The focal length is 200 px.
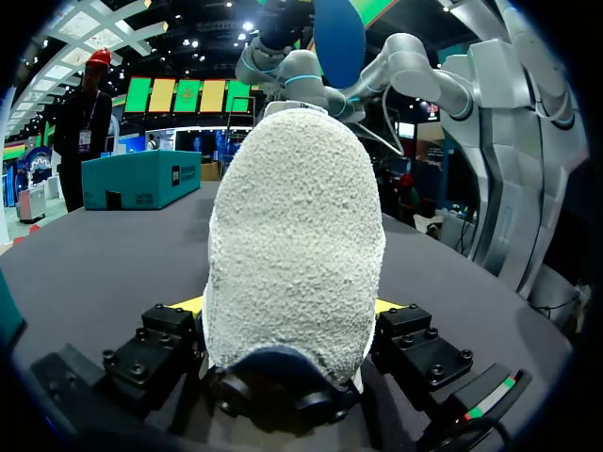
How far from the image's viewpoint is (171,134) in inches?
164.09

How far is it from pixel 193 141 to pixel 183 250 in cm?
518.3

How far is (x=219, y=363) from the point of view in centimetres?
5.2

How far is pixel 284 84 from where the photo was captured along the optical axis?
407 millimetres

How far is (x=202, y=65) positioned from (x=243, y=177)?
20.966 ft

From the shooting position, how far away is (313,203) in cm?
6.1

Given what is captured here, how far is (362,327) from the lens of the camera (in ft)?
0.186

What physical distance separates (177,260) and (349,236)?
21.4 cm

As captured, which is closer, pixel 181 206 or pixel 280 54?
pixel 280 54

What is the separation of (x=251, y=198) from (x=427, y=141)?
4.520 m

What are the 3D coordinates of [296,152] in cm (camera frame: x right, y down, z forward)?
(0.0, -2.4, 6.2)

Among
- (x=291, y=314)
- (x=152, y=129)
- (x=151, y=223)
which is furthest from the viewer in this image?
(x=152, y=129)

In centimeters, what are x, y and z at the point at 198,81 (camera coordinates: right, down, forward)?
(-265.5, -396.1, 394.5)

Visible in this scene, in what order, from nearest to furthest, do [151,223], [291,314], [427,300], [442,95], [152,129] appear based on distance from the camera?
[291,314], [427,300], [151,223], [442,95], [152,129]

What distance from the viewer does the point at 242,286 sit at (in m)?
0.057

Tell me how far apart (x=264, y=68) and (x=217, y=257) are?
1.550 feet

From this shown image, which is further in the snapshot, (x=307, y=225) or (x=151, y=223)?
(x=151, y=223)

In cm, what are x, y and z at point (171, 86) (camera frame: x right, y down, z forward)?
(-346.8, -390.1, 374.2)

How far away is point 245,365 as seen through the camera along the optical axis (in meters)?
0.049

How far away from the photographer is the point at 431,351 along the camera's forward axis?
46 mm

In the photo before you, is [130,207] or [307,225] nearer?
[307,225]

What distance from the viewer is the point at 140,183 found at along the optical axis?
355 mm

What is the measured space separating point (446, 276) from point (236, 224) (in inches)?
11.30
